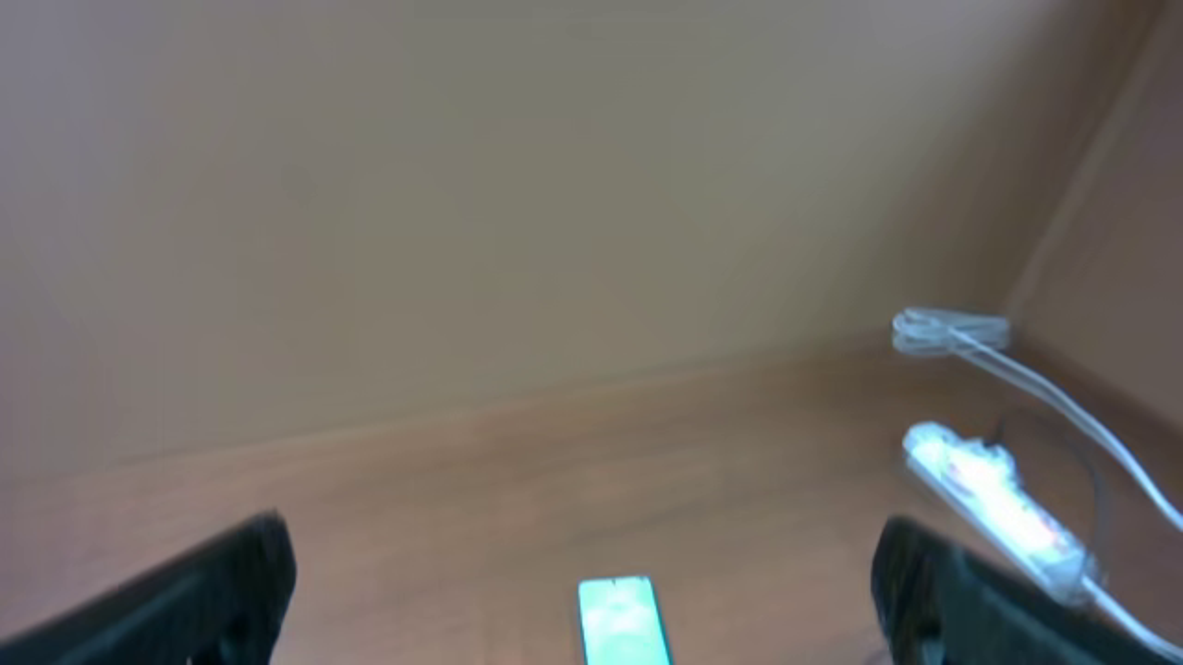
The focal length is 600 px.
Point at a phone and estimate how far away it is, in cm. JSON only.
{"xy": [618, 599], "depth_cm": 53.1}
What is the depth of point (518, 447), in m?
0.683
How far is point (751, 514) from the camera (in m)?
0.628
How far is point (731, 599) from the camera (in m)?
0.545
